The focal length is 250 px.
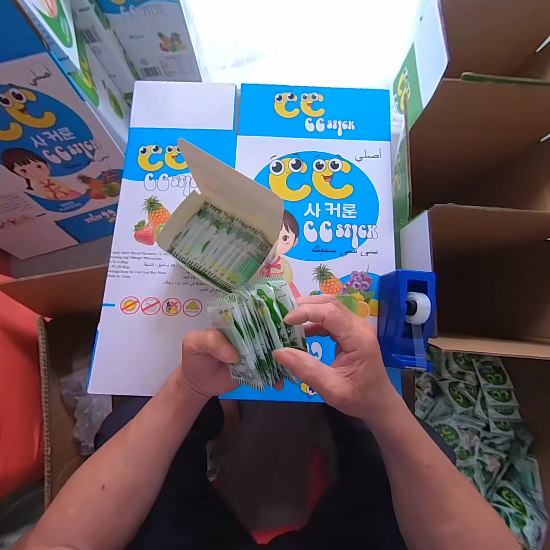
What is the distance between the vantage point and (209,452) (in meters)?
0.716

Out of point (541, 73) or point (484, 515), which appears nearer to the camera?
point (484, 515)

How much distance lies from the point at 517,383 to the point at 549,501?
0.220 m

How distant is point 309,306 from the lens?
0.801 feet

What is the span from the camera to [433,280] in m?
0.376

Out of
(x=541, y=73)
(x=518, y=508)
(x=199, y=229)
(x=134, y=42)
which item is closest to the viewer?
(x=199, y=229)

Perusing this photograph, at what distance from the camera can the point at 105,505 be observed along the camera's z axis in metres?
0.265

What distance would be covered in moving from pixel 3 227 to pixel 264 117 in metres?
0.872

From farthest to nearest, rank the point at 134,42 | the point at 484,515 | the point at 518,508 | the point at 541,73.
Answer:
the point at 134,42 → the point at 541,73 → the point at 518,508 → the point at 484,515

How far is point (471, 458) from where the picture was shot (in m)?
0.565

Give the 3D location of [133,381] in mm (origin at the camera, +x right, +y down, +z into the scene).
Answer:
(-244, 182, 431)

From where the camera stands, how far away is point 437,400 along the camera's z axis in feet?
1.966

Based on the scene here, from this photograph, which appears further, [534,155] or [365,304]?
[534,155]

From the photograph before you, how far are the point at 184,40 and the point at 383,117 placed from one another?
2.582 ft

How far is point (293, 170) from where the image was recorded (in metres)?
0.478

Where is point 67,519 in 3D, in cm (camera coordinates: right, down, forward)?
(-21.5, 25.3, 25.9)

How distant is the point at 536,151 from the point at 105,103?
1.135m

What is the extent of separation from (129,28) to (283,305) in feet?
3.557

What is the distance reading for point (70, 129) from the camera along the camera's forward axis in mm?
607

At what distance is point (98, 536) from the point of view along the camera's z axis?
0.853 feet

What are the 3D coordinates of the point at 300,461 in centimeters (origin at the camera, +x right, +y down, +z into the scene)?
(8.3, 60.4, 81.3)

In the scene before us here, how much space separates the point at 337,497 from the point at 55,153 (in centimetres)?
100.9
